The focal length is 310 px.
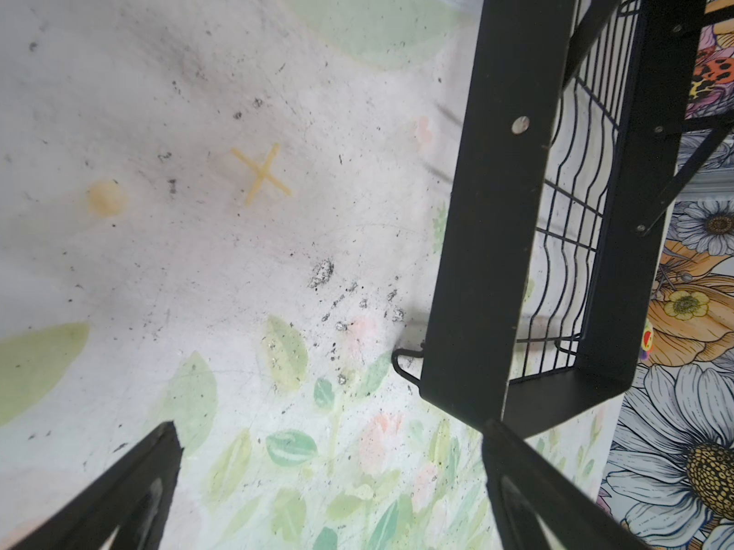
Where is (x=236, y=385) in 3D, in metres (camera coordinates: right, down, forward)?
(-0.066, 0.051, 0.149)

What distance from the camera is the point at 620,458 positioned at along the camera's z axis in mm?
695

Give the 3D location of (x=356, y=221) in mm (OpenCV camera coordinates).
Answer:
(-8, -30, 181)

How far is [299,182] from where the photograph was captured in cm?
15.5

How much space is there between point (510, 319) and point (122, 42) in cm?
19.7

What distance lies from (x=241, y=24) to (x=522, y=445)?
0.177m

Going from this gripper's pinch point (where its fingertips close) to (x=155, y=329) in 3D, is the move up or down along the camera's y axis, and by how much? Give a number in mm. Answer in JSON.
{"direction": "up", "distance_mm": 26}

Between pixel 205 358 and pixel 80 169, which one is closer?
pixel 80 169

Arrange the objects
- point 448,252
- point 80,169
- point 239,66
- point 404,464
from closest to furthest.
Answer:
point 80,169, point 239,66, point 448,252, point 404,464

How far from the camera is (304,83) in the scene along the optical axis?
149 millimetres

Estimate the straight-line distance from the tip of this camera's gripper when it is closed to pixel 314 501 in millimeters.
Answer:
130

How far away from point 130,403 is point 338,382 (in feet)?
0.354

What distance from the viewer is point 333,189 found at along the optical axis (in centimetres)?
16.8

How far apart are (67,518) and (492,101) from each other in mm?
224

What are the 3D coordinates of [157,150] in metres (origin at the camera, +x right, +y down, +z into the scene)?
(-0.084, -0.046, 0.113)

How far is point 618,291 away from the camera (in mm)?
369

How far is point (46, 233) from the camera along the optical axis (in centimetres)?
9.6

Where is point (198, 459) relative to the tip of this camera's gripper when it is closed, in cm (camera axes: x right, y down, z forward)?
(-6.9, 3.5, 4.7)

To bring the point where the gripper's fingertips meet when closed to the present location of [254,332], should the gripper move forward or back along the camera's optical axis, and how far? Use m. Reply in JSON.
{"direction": "forward", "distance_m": 0.056}

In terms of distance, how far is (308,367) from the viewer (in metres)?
0.175

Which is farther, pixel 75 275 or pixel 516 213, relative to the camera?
pixel 516 213

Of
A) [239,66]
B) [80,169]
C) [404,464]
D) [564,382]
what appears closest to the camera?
[80,169]

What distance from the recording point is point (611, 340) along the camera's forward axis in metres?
0.368

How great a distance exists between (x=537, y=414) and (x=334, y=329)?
5.97 inches

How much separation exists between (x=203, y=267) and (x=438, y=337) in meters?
0.135

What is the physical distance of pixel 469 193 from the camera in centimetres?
18.4

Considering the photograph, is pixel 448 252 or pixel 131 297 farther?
pixel 448 252
